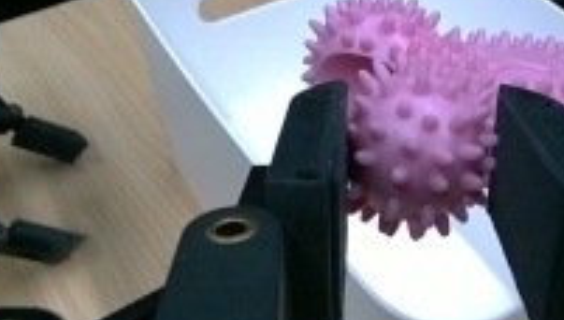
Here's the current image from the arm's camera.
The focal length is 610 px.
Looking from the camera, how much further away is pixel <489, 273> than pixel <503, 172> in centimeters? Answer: Approximately 27.0 centimeters
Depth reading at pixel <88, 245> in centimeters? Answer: Approximately 38.8 centimeters
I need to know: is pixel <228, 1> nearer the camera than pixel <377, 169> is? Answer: No
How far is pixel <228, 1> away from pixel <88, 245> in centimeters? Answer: Approximately 24.4 centimeters
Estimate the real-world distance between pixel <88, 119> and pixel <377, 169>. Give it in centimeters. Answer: Approximately 37.8 centimeters
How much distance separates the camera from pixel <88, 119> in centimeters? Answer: Approximately 45.1 centimeters
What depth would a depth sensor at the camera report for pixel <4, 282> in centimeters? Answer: Approximately 37.3 centimeters
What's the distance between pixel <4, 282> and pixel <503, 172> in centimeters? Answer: Approximately 34.3 centimeters
